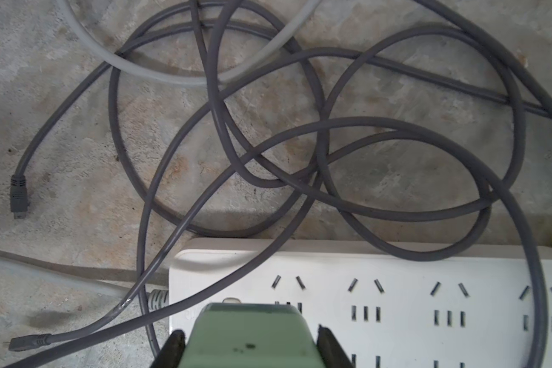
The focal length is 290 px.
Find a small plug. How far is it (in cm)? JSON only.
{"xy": [18, 192], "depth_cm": 21.1}
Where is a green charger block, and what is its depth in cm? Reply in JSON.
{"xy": [251, 348], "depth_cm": 8.3}
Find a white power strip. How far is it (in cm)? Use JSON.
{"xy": [430, 325], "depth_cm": 15.3}
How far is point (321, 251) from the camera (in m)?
0.162
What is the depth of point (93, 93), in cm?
21.3
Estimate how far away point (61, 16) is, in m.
0.216
